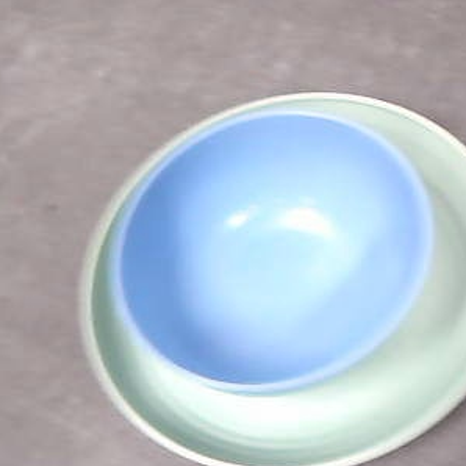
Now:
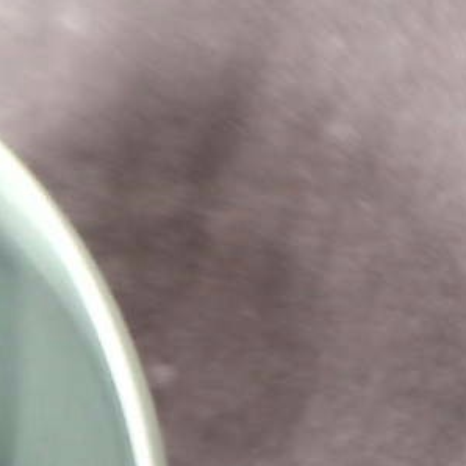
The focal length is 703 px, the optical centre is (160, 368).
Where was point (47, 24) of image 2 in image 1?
out of view
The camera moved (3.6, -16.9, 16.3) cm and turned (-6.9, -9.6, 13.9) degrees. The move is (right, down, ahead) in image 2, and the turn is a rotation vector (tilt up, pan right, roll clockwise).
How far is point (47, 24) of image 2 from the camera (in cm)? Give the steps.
In image 1: out of view, so can't triangulate
Depth ≈ 27.2 cm
